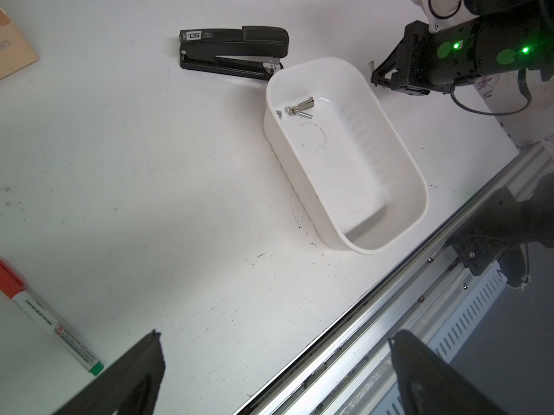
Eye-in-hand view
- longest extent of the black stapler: 143 mm
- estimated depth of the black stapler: 314 mm
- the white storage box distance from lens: 370 mm
